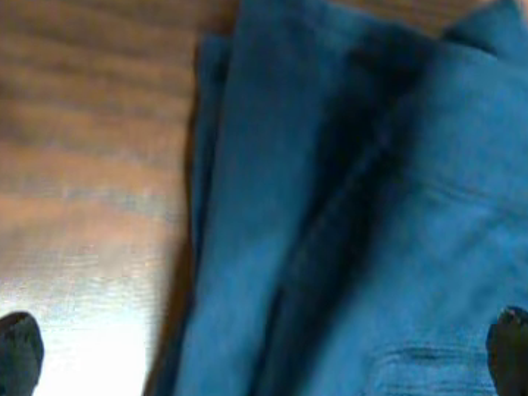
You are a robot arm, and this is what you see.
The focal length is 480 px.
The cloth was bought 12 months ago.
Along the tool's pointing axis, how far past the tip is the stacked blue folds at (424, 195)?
About 3.6 in.
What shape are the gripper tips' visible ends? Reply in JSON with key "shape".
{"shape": "rounded"}
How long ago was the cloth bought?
12 months ago
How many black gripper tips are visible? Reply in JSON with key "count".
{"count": 2}
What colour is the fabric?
Blue
